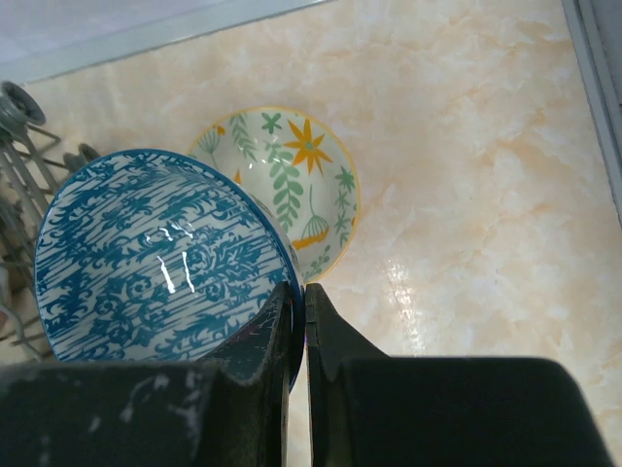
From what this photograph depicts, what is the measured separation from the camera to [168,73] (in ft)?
1.024

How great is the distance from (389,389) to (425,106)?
31.1cm

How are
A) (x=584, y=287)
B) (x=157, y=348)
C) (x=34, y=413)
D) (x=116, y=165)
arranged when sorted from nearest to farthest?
(x=34, y=413) < (x=116, y=165) < (x=157, y=348) < (x=584, y=287)

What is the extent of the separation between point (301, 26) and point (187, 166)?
225mm

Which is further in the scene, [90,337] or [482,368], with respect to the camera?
[90,337]

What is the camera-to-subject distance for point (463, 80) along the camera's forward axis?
30.6 centimetres

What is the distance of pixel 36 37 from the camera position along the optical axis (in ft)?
1.033

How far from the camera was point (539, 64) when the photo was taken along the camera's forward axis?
305 millimetres

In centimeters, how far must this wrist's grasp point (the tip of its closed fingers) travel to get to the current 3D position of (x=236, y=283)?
3.4

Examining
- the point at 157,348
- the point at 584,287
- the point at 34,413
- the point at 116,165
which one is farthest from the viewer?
the point at 584,287

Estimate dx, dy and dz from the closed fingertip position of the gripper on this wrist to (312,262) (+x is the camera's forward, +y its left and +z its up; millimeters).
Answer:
(106, -5, 3)

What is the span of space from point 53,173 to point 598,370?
1.545 feet

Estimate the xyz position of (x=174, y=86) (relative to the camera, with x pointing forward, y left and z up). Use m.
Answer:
(0.312, 0.112, 0.124)

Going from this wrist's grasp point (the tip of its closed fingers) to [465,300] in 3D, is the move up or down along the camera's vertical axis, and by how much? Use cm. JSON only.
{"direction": "down", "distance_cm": 3.1}

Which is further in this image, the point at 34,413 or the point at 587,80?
the point at 587,80

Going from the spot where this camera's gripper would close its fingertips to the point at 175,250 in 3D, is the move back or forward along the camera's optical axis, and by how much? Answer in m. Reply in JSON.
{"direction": "forward", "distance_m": 0.021}

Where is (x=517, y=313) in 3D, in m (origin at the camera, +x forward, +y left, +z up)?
(0.305, -0.167, -0.062)

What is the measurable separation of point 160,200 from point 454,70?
26.0 centimetres

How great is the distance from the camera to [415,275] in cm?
30.7

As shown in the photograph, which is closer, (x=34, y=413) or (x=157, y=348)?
(x=34, y=413)

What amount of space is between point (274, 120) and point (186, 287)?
0.427ft

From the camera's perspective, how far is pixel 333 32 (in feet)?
1.014

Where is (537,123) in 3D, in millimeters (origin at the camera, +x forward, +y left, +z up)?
(305, -184, 92)

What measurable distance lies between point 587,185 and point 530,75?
10.0cm

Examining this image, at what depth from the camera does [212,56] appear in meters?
0.311

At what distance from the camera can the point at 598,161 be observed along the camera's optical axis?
30.4cm

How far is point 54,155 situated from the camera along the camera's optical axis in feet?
1.024
